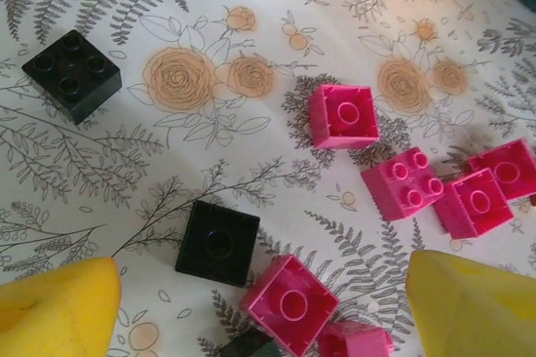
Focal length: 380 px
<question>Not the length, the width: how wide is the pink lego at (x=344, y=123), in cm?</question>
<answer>That'd be about 3.6 centimeters.</answer>
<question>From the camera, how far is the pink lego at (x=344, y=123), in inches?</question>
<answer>Roughly 8.1 inches from the viewpoint.</answer>
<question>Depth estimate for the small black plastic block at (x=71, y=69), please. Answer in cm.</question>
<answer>Estimated at 17.8 centimeters.</answer>
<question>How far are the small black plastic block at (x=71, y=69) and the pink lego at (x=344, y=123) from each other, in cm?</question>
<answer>14.0 centimeters</answer>
